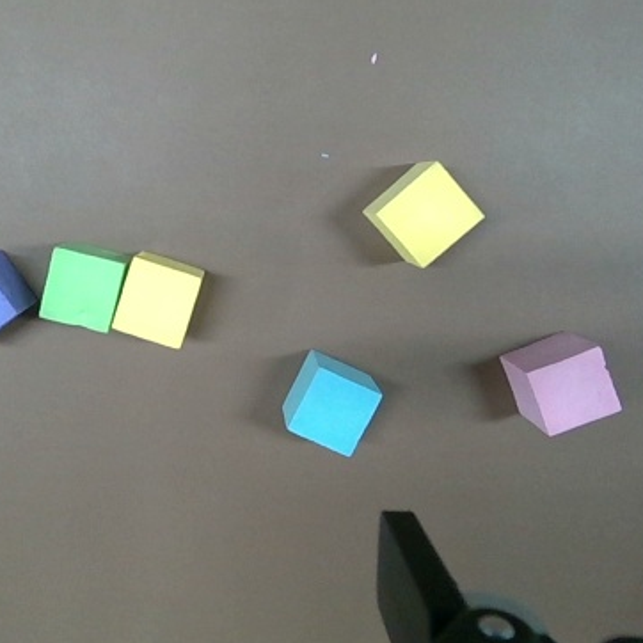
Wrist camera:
Question: Which vertical edge of the frame is not the closest one to the yellow block at pixel (162, 286), left or right?
Answer: Right

Question: If the yellow block at pixel (162, 286) were pushed directly away from the light blue block at pixel (331, 402), would it move to the left or right in the image?
Answer: Left

Question: Scrolling through this picture from its lower end, which of the light blue block at pixel (331, 402) or the yellow block at pixel (162, 286) do you come across first?
Answer: The light blue block

Question: Splitting the photo into two halves along a vertical line through the gripper, is the yellow cube at pixel (425, 214) missing from the right or left part?
Answer: Left

